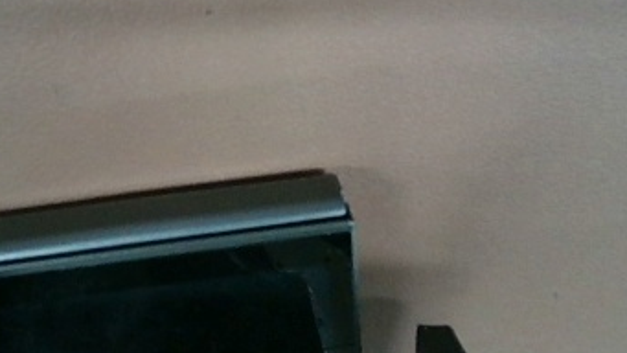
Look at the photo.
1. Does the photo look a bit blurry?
Yes
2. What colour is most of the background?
Pinkish beige
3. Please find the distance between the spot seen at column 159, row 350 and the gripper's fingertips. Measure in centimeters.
3.5
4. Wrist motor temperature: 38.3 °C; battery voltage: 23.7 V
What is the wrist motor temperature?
38.3 °C
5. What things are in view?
A dark glossy object with a grey edge, a plain surface, and a small black piece at the bottom edge
